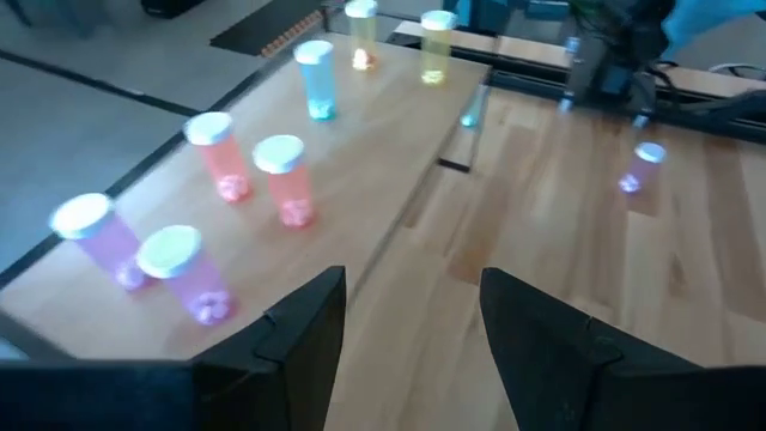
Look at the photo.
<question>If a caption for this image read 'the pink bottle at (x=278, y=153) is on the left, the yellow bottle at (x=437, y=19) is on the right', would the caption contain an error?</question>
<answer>No</answer>
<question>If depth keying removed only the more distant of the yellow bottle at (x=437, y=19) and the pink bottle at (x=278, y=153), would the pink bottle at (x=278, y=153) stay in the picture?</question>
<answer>Yes</answer>
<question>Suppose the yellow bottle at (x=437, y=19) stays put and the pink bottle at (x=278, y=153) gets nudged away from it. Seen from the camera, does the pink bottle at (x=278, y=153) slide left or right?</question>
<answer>Left</answer>
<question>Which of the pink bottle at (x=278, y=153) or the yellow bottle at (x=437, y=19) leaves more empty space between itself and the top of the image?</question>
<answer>The pink bottle</answer>
